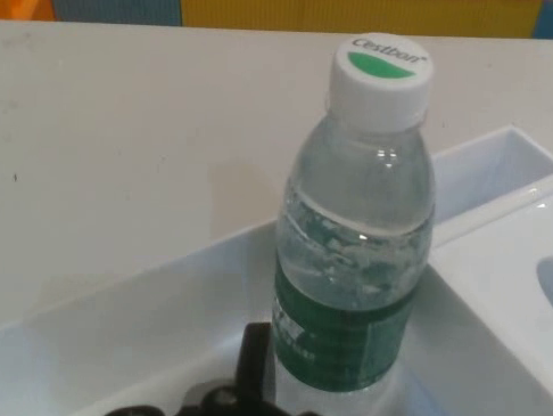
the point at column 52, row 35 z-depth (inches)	22.0
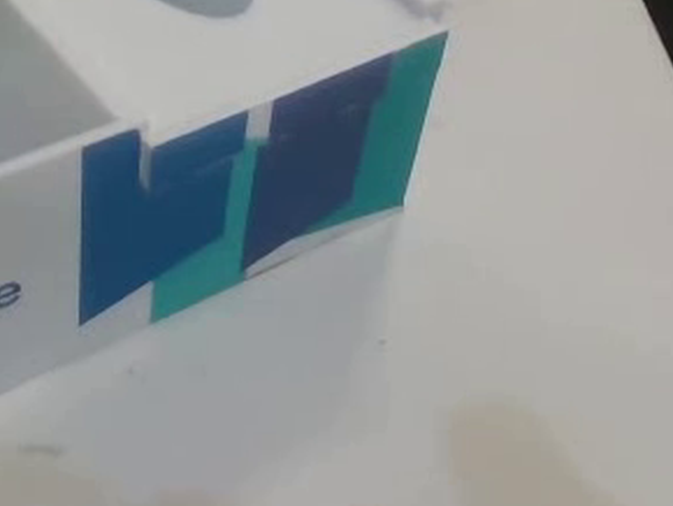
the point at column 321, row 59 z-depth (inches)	14.9
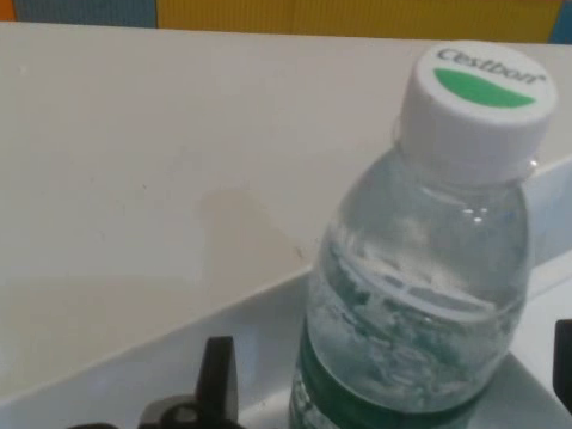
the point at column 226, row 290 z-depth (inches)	14.0
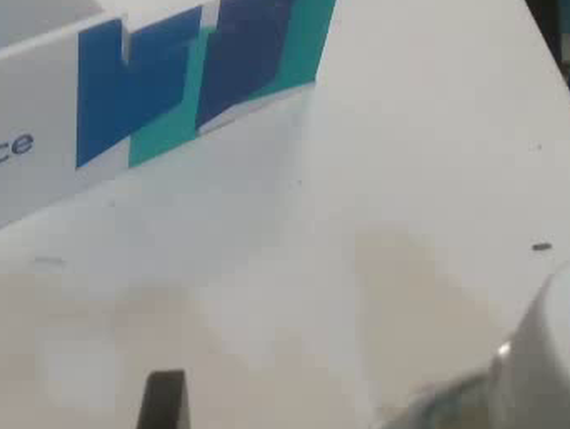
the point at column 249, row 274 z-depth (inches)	14.4
